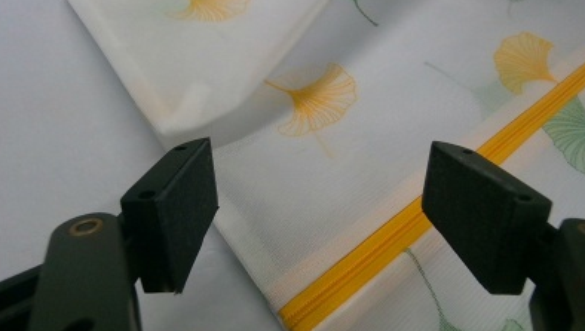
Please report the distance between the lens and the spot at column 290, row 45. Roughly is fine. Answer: 187 mm, roughly.
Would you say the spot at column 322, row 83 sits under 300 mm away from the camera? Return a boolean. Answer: True
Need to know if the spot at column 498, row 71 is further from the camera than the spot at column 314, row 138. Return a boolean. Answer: True
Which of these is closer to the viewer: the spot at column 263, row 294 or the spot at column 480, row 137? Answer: The spot at column 263, row 294 is closer to the camera.
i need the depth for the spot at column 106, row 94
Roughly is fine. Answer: About 167 mm.
